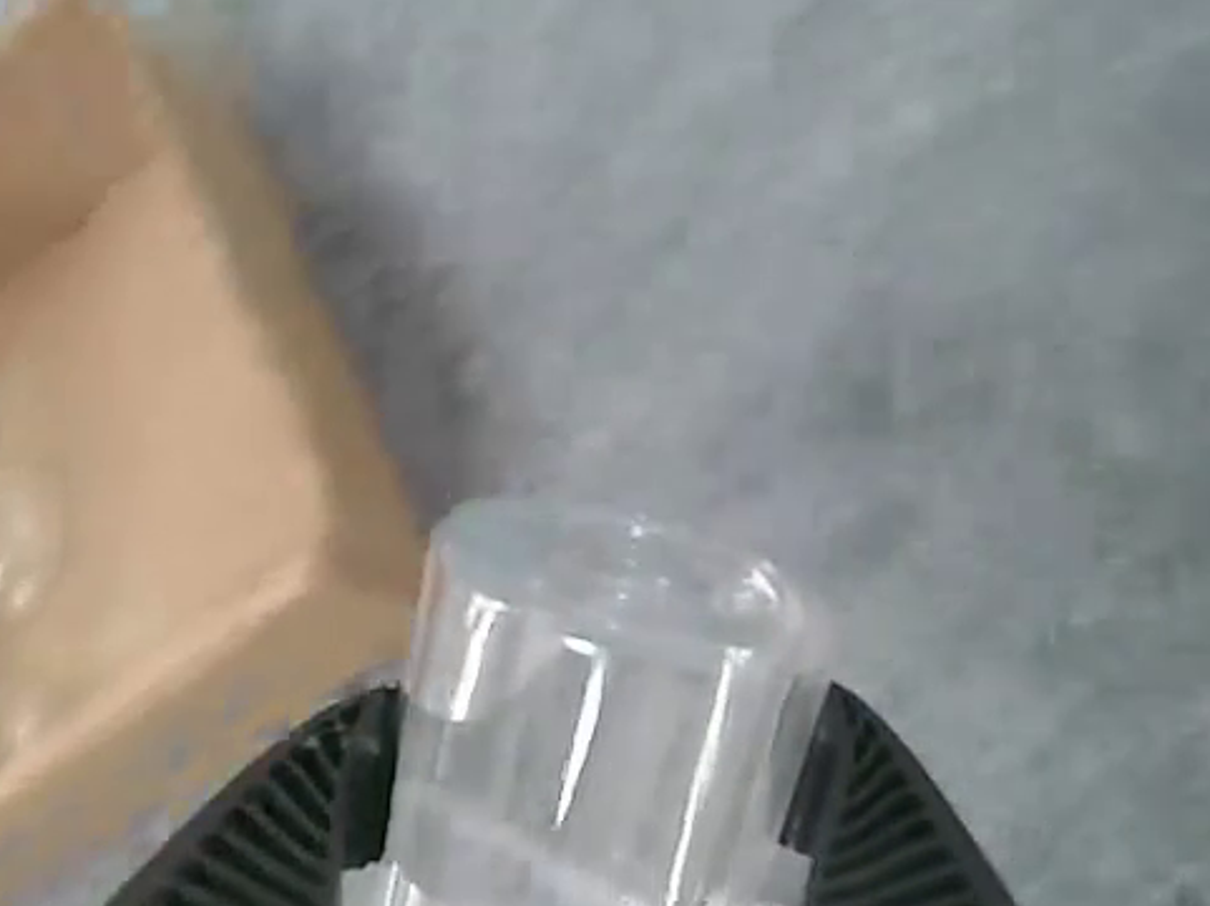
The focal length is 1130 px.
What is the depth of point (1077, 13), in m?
0.22
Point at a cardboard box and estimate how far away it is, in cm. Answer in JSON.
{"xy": [59, 212], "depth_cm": 29.7}
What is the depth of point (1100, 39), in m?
0.21
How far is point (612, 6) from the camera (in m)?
0.25
